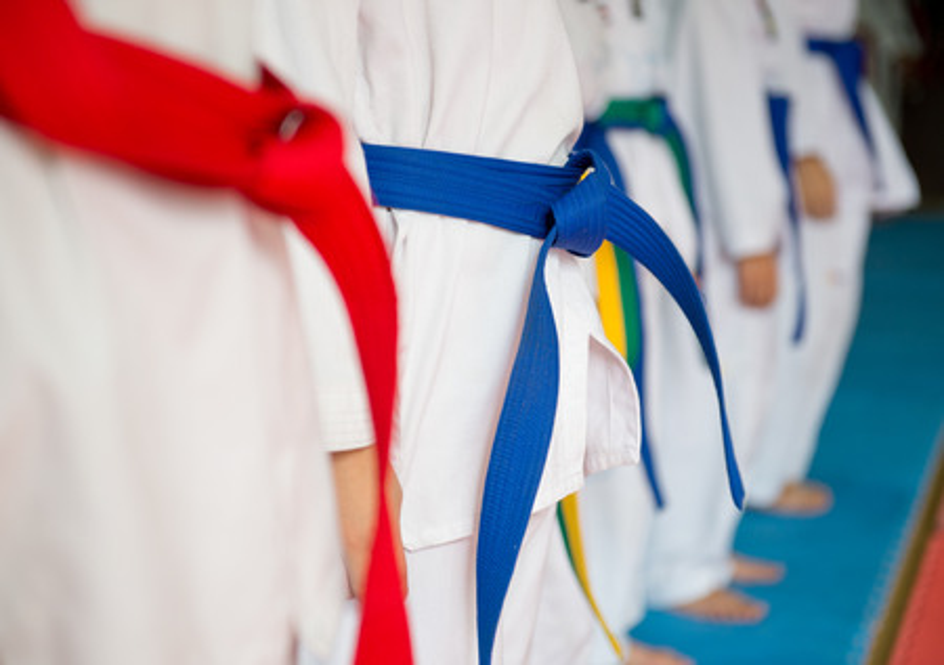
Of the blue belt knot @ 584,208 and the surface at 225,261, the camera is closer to the surface at 225,261.
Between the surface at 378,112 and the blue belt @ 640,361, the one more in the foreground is the surface at 378,112.
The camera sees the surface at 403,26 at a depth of 1.23 meters.
